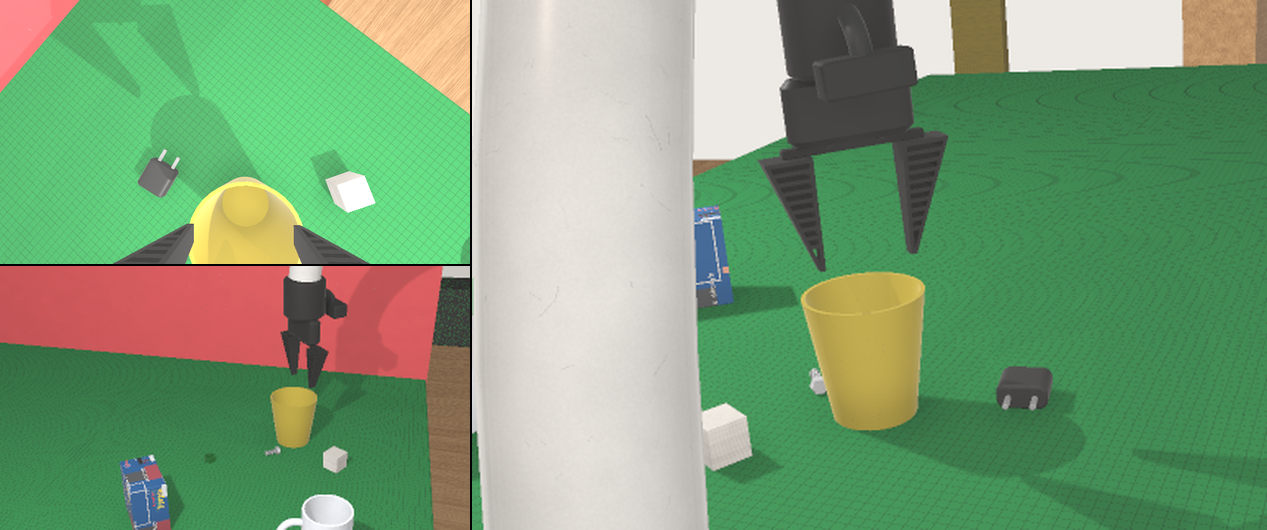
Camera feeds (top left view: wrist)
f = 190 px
If I drew a straight line from the charger at (159, 176) to the block at (350, 191), how long would it be?
213 millimeters.
Depth of the charger at (159, 176) from the viewer?
227 millimeters.
Check: the spot at pixel (108, 77) nearer than 100 millimeters to camera?
No.
Is the block at (350, 191) at less than 400 millimeters from the camera?
Yes.
Who's farther from the camera here, the spot at pixel (404, 20) or the spot at pixel (393, 241)?
The spot at pixel (404, 20).
